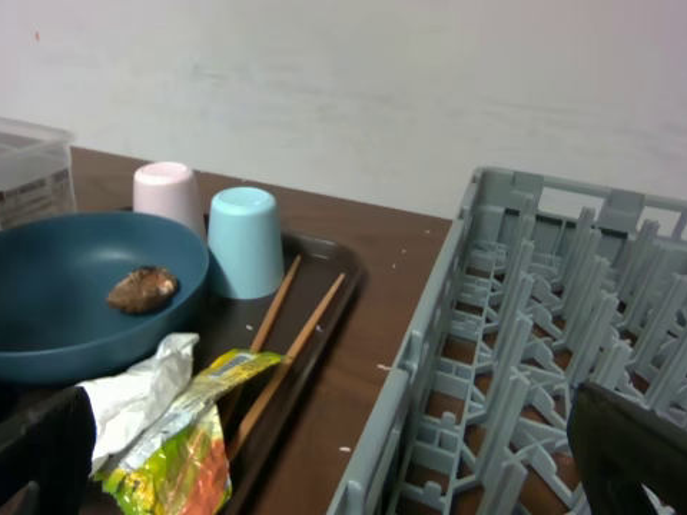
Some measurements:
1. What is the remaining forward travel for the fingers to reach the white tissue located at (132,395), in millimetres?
136 millimetres
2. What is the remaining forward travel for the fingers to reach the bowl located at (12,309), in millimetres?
249 millimetres
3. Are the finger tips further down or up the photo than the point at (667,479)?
up
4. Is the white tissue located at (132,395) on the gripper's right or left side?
left
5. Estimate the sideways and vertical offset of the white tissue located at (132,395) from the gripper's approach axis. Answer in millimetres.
left 117 millimetres, down 113 millimetres
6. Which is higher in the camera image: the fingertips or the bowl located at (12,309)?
the bowl located at (12,309)
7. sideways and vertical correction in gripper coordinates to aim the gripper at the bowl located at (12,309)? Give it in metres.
left 0.263 metres, down 0.125 metres
